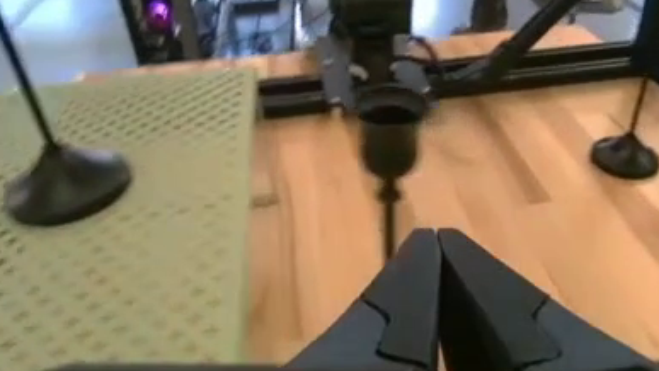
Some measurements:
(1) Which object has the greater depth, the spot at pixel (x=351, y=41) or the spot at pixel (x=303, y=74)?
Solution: The spot at pixel (x=303, y=74)
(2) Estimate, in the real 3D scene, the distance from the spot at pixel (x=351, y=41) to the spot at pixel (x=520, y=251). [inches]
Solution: 13.0 inches
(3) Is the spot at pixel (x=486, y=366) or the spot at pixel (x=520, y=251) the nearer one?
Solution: The spot at pixel (x=486, y=366)
